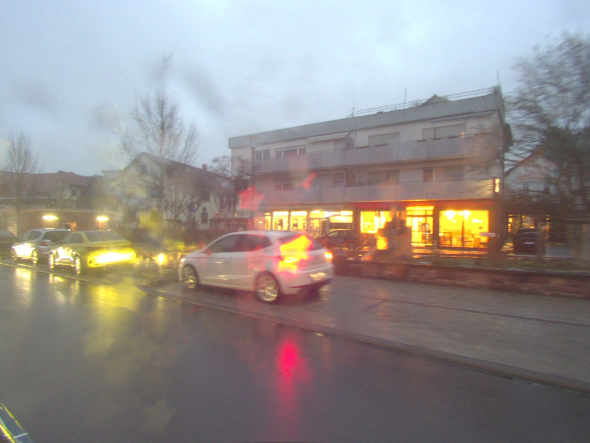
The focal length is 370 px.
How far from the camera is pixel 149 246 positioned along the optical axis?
18684 mm

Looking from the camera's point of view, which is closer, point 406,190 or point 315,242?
point 315,242

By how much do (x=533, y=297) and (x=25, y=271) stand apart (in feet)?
52.9

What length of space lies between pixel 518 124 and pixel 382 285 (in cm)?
534

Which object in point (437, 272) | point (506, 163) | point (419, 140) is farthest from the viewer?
point (419, 140)

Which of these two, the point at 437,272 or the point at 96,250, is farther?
the point at 96,250

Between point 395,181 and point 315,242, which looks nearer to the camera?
point 315,242

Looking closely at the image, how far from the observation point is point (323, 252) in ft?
25.4

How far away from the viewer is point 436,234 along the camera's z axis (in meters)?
26.5

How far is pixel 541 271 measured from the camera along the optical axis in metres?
7.95

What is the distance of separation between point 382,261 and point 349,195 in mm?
17707

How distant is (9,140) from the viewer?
19.4 m

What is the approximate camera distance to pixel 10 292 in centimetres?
871

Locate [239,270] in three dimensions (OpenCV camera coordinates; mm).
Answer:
(-1182, 1009, 7723)

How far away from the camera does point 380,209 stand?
28.6 metres

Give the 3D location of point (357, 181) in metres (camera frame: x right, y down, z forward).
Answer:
(4.98, -3.12, 29.63)

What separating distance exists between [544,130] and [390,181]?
62.7 feet

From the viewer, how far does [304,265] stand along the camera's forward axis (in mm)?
7212

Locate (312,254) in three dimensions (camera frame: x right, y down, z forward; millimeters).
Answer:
(352, 648, 7427)

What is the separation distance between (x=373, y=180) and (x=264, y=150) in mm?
11259

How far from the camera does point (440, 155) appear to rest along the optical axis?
24.9 meters

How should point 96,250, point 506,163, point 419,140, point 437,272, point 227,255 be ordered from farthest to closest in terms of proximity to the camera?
point 419,140
point 96,250
point 506,163
point 437,272
point 227,255

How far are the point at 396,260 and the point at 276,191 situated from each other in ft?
69.9
